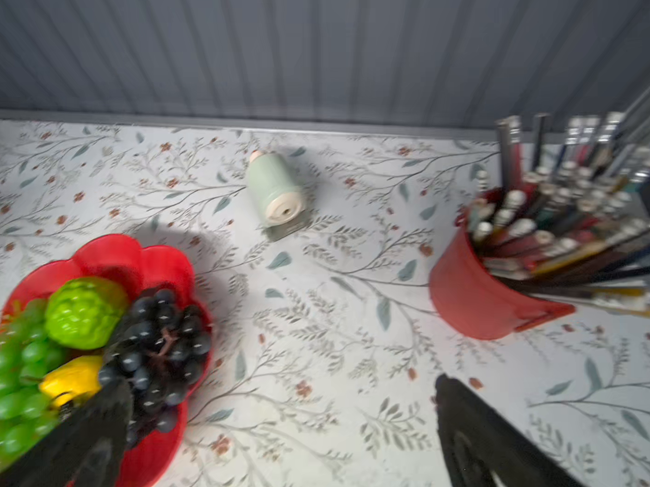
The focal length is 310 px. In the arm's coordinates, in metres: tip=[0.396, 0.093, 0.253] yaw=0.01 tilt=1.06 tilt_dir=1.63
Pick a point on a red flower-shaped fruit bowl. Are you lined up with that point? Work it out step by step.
Red flower-shaped fruit bowl: at (112, 257)
Spot straight below the gripper: (308, 428)
Error right in the picture ~ -0.224 m
Error up in the picture ~ 0.164 m
Picture right, in the arm's axes = (cos(yaw), sin(yaw)) = (cos(0.01), sin(0.01)) = (1.000, 0.010)
Picture up, in the arm's axes = (-sin(yaw), cos(yaw)) = (-0.010, 1.000)
Move = error right * picture right + error up * picture up = -0.224 * (1.000, 0.010) + 0.164 * (-0.010, 1.000) = (-0.226, 0.162) m
Goal = tip + move = (0.396, 0.093) + (-0.226, 0.162) = (0.170, 0.255) m
Length of the move = sqrt((-0.226)**2 + 0.162**2) = 0.278 m
Lined up (within 0.02 m)? 0.278 >= 0.02, so no
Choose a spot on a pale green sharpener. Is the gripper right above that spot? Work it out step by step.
Pale green sharpener: at (278, 197)
Spot straight below the gripper: (308, 428)
Error right in the picture ~ -0.018 m
Error up in the picture ~ 0.187 m
Picture right, in the arm's axes = (cos(yaw), sin(yaw)) = (cos(0.01), sin(0.01)) = (1.000, 0.010)
Picture up, in the arm's axes = (-sin(yaw), cos(yaw)) = (-0.010, 1.000)
Move = error right * picture right + error up * picture up = -0.018 * (1.000, 0.010) + 0.187 * (-0.010, 1.000) = (-0.020, 0.187) m
Goal = tip + move = (0.396, 0.093) + (-0.020, 0.187) = (0.376, 0.280) m
Length of the move = sqrt((-0.020)**2 + 0.187**2) = 0.188 m
Lined up (within 0.02 m)? 0.188 >= 0.02, so no
